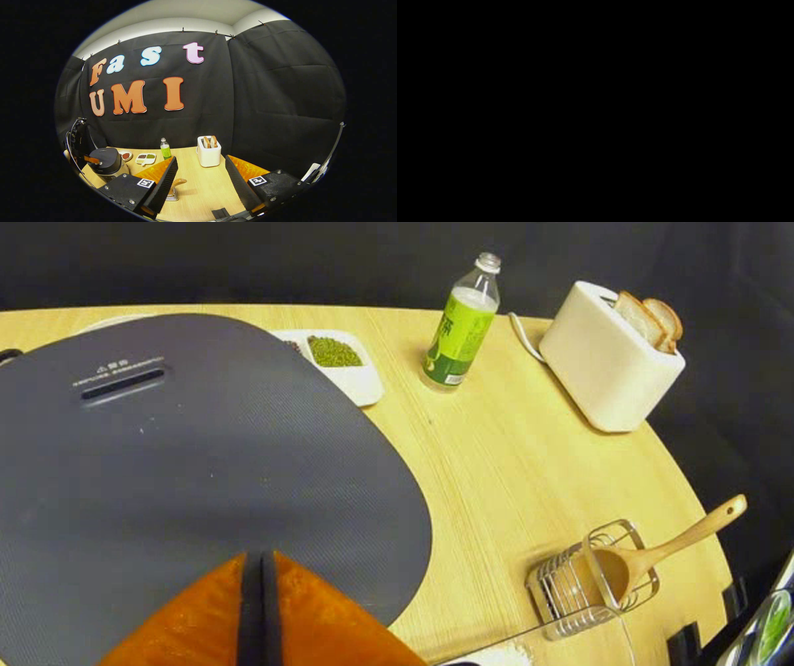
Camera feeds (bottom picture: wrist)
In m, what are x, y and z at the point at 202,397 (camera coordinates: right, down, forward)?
(-0.090, -0.024, 0.181)

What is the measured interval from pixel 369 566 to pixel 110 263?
0.644 meters

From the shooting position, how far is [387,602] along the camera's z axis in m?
0.162

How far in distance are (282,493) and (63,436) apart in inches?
4.05

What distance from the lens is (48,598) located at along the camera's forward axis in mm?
109

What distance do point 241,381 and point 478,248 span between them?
0.636m

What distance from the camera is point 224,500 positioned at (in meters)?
0.160

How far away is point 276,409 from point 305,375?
29 millimetres

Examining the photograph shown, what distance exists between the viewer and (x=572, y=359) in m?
0.626

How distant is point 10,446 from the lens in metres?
0.129

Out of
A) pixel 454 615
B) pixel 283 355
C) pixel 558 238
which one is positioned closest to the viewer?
pixel 283 355

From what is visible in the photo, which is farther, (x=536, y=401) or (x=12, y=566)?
(x=536, y=401)

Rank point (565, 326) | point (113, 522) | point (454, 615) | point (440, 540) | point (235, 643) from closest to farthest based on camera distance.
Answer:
point (235, 643) < point (113, 522) < point (454, 615) < point (440, 540) < point (565, 326)

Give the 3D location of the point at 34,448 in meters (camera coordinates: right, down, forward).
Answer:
(-0.153, 0.008, 0.134)

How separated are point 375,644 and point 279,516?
83 mm

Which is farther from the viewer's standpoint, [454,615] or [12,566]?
[454,615]

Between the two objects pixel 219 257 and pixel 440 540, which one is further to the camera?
pixel 219 257

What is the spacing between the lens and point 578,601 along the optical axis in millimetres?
332

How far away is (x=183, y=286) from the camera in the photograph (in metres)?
0.565

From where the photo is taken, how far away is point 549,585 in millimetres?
356

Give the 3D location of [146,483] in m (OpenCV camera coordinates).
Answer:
(-0.099, 0.021, 0.150)

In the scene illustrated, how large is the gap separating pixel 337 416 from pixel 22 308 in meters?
0.736

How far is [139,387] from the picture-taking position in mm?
171
